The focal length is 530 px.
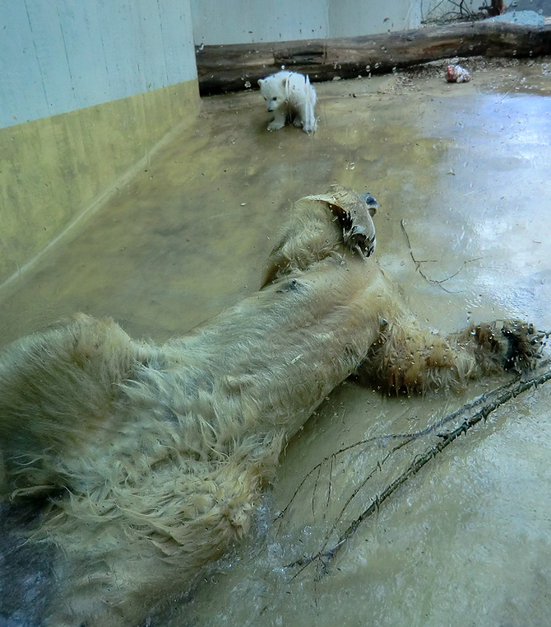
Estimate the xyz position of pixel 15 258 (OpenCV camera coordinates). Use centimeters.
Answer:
(-149, -32, 303)

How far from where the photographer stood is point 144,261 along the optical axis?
3336 mm

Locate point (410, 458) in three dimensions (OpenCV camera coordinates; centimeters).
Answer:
(48, 52, 189)

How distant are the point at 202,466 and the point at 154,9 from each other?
4.33m

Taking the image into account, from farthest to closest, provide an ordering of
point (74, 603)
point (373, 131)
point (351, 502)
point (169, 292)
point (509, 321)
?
point (373, 131), point (169, 292), point (509, 321), point (351, 502), point (74, 603)

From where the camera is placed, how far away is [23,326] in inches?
106

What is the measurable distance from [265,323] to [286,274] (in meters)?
0.44

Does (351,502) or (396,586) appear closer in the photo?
(396,586)

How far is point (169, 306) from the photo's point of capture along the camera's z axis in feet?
9.66

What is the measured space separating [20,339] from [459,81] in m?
5.46

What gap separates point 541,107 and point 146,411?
4562mm

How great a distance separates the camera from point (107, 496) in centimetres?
161

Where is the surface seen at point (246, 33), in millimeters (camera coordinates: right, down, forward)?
(-400, -3809, 7211)

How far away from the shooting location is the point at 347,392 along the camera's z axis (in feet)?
7.37

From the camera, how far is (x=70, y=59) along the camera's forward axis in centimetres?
348

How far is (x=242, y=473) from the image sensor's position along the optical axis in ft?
5.61

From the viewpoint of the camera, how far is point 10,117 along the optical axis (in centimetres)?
296

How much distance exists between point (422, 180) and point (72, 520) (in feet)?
10.5

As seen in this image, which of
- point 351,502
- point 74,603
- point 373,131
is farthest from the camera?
point 373,131

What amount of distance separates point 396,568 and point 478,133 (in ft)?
12.5

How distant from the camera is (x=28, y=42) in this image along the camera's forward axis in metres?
3.05

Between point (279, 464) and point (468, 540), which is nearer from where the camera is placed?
point (468, 540)

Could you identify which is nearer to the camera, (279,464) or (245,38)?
(279,464)
